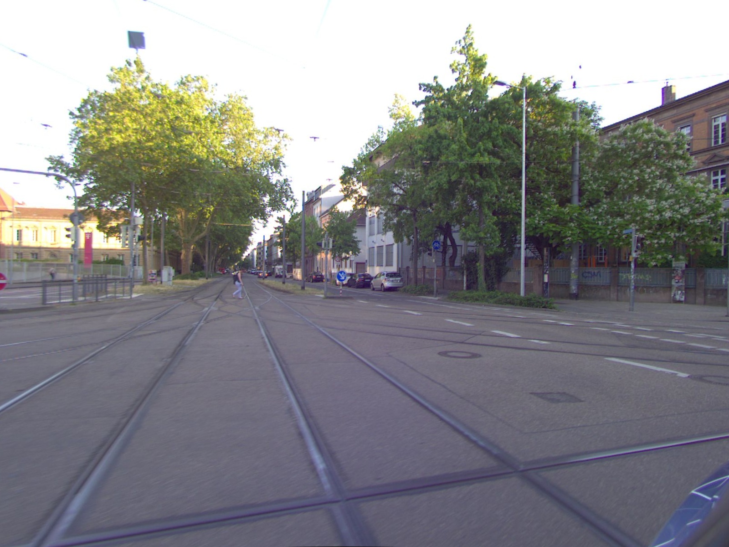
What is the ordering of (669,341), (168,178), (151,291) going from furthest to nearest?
(168,178), (151,291), (669,341)

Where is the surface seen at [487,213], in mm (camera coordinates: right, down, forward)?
(6325, -2991, 23700)

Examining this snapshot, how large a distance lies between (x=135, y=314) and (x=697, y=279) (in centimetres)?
2524

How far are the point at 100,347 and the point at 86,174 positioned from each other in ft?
85.5

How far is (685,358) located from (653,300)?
1752cm

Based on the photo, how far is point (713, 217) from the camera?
20914mm

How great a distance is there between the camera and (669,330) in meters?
12.3

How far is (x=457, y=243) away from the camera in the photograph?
132ft

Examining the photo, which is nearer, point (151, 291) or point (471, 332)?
point (471, 332)

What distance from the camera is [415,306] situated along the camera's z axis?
65.4 ft

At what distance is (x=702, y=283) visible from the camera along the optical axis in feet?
74.5

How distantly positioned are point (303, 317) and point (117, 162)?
2604 centimetres

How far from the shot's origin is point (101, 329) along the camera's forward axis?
11119 millimetres

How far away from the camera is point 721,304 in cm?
2146

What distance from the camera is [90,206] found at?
93.6 ft

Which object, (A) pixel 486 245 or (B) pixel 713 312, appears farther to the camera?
(A) pixel 486 245

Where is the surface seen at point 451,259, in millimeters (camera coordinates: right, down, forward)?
(7693, -1225, 40454)

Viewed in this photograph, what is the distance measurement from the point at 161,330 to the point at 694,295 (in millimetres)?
24202

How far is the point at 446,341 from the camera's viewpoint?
979 centimetres

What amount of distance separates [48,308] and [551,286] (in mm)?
23661

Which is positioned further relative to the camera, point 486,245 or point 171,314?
point 486,245

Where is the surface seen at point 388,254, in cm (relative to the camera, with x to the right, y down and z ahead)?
(264, -204, 5083)

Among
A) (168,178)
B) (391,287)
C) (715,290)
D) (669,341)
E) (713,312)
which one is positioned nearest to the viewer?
(669,341)
